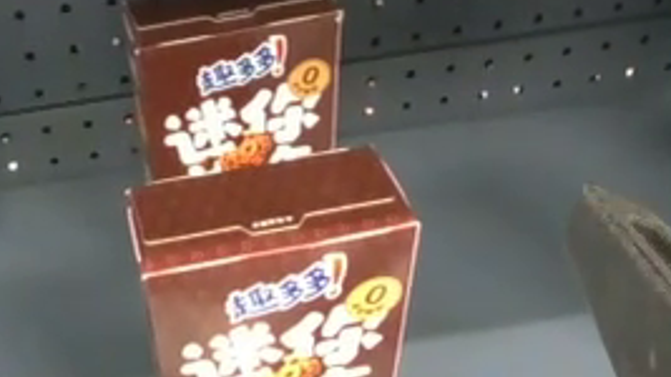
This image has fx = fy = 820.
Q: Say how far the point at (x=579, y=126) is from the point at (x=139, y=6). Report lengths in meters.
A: around 0.290 meters
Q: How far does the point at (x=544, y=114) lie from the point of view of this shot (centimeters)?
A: around 56.0 centimeters
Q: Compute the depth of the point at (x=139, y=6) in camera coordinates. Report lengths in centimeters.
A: around 41.7 centimeters
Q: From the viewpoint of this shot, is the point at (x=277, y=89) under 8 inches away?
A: no
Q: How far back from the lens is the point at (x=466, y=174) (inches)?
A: around 20.3 inches
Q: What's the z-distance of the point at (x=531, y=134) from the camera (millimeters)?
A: around 548 millimeters
